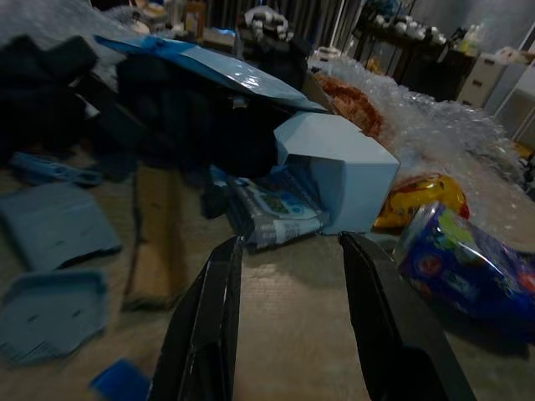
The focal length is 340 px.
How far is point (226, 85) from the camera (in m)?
0.254
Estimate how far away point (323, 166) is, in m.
0.253
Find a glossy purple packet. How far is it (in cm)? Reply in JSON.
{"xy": [467, 264], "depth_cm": 19.8}
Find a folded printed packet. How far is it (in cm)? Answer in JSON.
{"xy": [276, 213], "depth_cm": 25.3}
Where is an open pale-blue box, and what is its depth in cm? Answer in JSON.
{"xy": [338, 171], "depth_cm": 24.0}
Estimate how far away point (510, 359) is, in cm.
20.2
